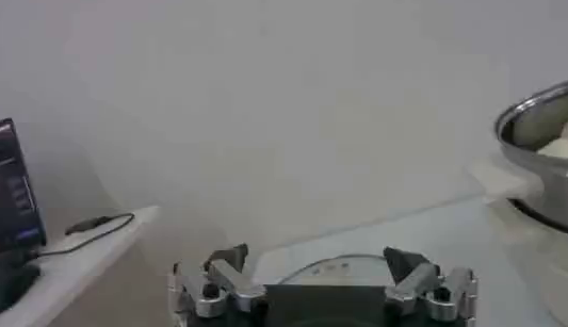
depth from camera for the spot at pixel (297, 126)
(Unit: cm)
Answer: ~70.7cm.
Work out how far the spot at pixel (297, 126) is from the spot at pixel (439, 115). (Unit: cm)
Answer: ~27.2cm.
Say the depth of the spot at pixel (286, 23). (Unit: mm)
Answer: ~645mm.
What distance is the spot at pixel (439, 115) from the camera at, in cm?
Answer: ~64.9cm.
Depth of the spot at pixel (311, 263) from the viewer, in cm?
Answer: ~69.0cm.
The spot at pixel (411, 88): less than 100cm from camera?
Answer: Yep.
